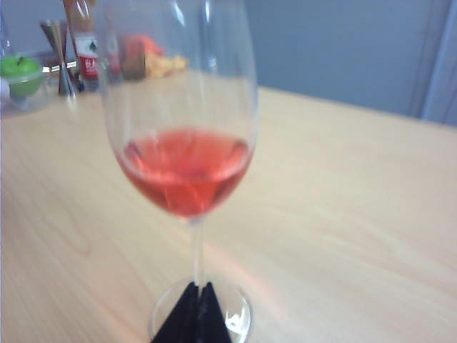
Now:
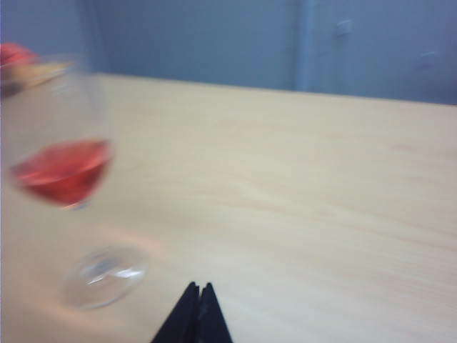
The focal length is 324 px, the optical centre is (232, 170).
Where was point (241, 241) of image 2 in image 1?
[391, 325]
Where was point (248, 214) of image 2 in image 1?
[399, 282]
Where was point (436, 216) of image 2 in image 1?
out of view
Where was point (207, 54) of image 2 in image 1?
[323, 77]
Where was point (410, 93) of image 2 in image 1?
out of view
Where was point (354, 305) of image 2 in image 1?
out of view
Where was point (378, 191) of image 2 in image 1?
out of view
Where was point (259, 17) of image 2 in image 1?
[392, 44]
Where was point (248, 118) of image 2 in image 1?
[388, 149]
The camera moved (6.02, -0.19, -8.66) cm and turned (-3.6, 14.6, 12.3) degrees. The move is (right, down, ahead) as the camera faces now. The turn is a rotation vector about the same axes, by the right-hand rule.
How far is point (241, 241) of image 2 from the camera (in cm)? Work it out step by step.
Match in image 1: (391, 325)
Lens distortion: small
With the camera's turn undone = (391, 325) rotated by (3.6, -14.6, -12.3) degrees = (319, 263)
Disparity in x = 319 - 241 = 78 px
Pixels from centre = 319 - 232 = 87 px
Depth = (focal length * move right - pixels from centre * move ahead) / disparity = (324 * 6.02 - 87 * (-8.66)) / 78 = (1950.48 - (-753.42)) / 78 = 2703.9 / 78 = 34.7 cm
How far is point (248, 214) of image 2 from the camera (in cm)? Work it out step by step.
Match in image 1: (399, 282)
Lens distortion: small
With the camera's turn undone = (399, 282) rotated by (3.6, -14.6, -12.3) degrees = (319, 225)
Disparity in x = 319 - 248 = 71 px
Pixels from centre = 319 - 232 = 87 px
Depth = (focal length * move right - pixels from centre * move ahead) / disparity = (324 * 6.02 - 87 * (-8.66)) / 71 = (1950.48 - (-753.42)) / 71 = 2703.9 / 71 = 38.1 cm
